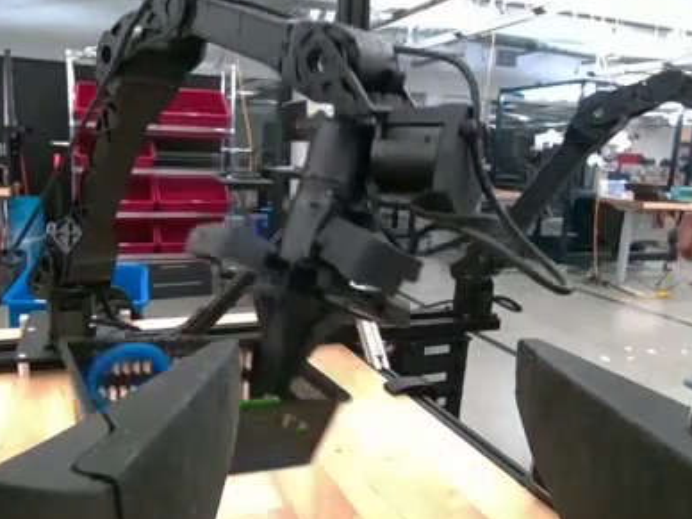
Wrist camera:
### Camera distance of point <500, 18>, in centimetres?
502.4 cm

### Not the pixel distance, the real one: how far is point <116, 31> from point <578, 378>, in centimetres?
57.8 cm

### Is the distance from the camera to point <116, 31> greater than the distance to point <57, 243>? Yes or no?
no

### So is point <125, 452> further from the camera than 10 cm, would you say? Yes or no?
no

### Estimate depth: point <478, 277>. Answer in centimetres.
92.1 cm

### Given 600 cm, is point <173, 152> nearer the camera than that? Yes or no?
yes

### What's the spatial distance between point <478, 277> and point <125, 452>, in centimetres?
88.8 cm

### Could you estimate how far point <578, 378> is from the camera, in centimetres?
8.7 cm

